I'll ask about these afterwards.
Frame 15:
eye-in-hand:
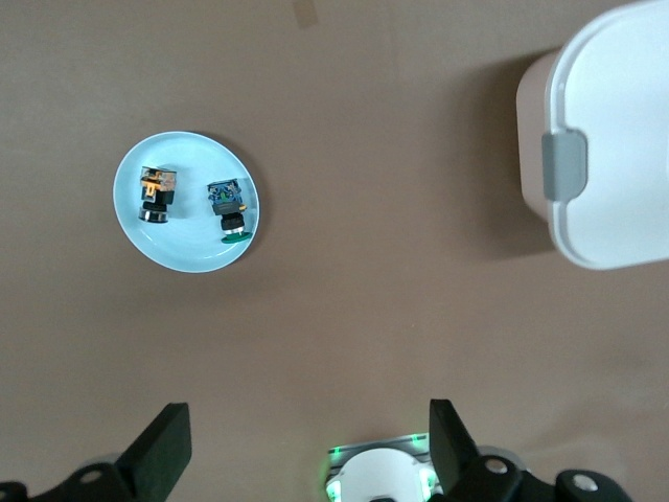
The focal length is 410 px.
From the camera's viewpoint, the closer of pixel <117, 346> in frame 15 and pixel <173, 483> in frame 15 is pixel <173, 483> in frame 15.
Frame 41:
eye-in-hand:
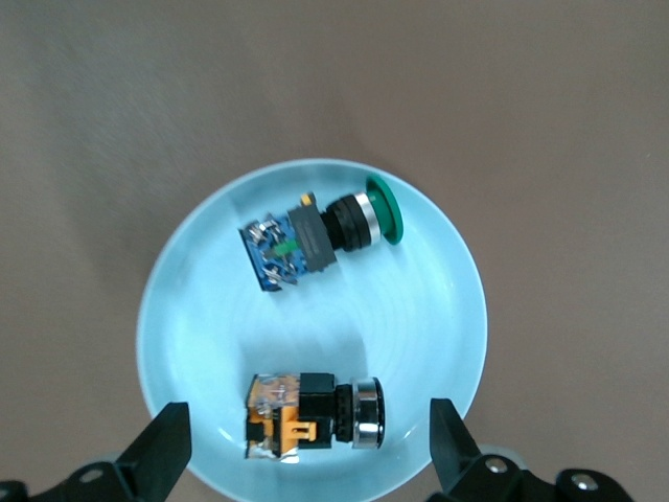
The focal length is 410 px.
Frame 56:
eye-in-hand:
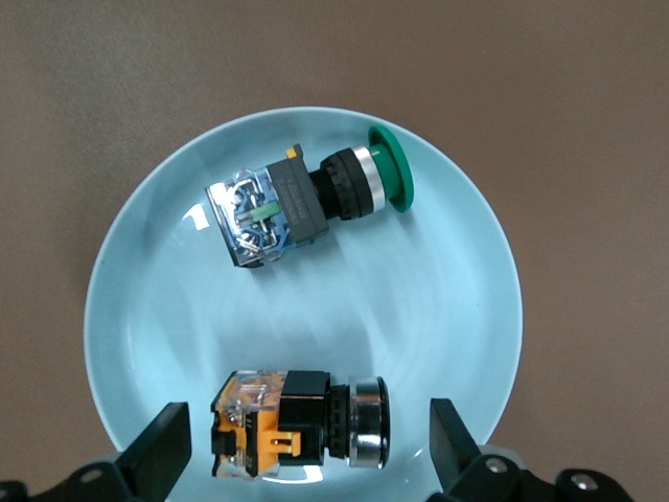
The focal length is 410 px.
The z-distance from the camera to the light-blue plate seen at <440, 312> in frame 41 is 24.0cm.
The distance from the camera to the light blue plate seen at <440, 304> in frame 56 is 19.5cm.
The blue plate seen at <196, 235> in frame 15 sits 54.7cm from the camera.
